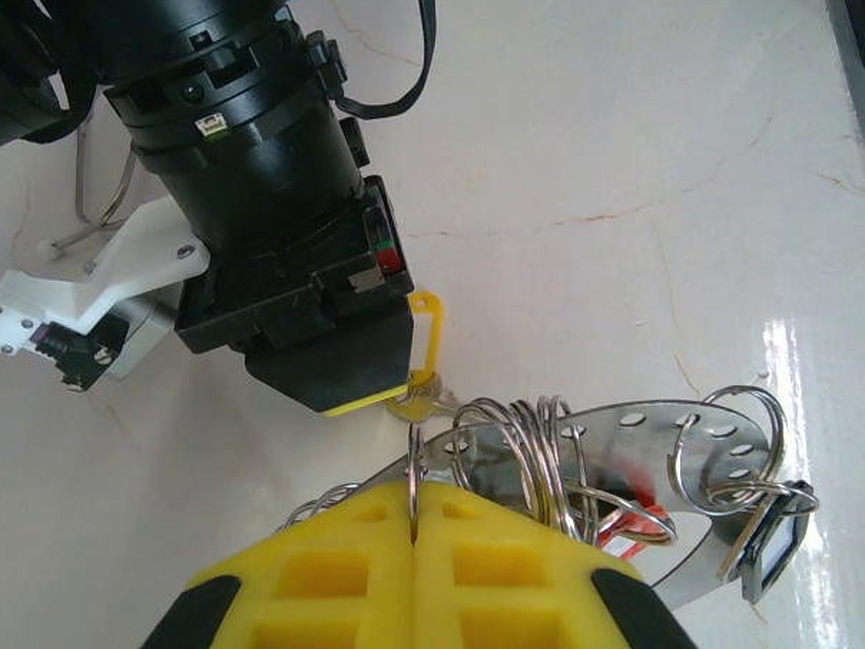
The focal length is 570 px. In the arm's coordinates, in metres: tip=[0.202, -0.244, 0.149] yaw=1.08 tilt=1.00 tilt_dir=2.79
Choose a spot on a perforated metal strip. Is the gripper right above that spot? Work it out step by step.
Perforated metal strip: pixel (650, 427)
Going straight down, the gripper lands at: (497, 582)
Offset right in the image ≈ 0.044 m
Offset up in the image ≈ 0.019 m
Image right, in the arm's axes = (cos(yaw), sin(yaw)) = (cos(1.08), sin(1.08)) = (0.471, 0.882)
Image up, in the arm's axes = (-sin(yaw), cos(yaw)) = (-0.882, 0.471)
Move = offset right · image right + offset up · image up = 0.044 · (0.471, 0.882) + 0.019 · (-0.882, 0.471) = (0.004, 0.048) m
New position = tip + move = (0.202, -0.244) + (0.004, 0.048) = (0.206, -0.196) m
Length of the move = √(0.004² + 0.048²) = 0.048 m
Lined up (within 0.02 m)? 0.048 ≥ 0.02, so no
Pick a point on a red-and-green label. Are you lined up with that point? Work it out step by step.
Red-and-green label: pixel (383, 248)
Going straight down, the gripper lands at: (497, 582)
Offset right in the image ≈ -0.014 m
Offset up in the image ≈ 0.075 m
Image right, in the arm's axes = (cos(yaw), sin(yaw)) = (cos(1.08), sin(1.08)) = (0.471, 0.882)
Image up, in the arm's axes = (-sin(yaw), cos(yaw)) = (-0.882, 0.471)
Move = offset right · image right + offset up · image up = -0.014 · (0.471, 0.882) + 0.075 · (-0.882, 0.471) = (-0.073, 0.023) m
New position = tip + move = (0.202, -0.244) + (-0.073, 0.023) = (0.129, -0.221) m
Length of the move = √((-0.073)² + 0.023²) = 0.077 m
Lined up (within 0.02 m)? 0.077 ≥ 0.02, so no
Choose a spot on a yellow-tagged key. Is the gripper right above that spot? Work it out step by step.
Yellow-tagged key: pixel (428, 337)
Going straight down, the gripper lands at: (497, 582)
Offset right in the image ≈ -0.022 m
Offset up in the image ≈ 0.101 m
Image right, in the arm's axes = (cos(yaw), sin(yaw)) = (cos(1.08), sin(1.08)) = (0.471, 0.882)
Image up, in the arm's axes = (-sin(yaw), cos(yaw)) = (-0.882, 0.471)
Move = offset right · image right + offset up · image up = -0.022 · (0.471, 0.882) + 0.101 · (-0.882, 0.471) = (-0.099, 0.028) m
New position = tip + move = (0.202, -0.244) + (-0.099, 0.028) = (0.103, -0.216) m
Length of the move = √((-0.099)² + 0.028²) = 0.103 m
Lined up (within 0.02 m)? 0.103 ≥ 0.02, so no
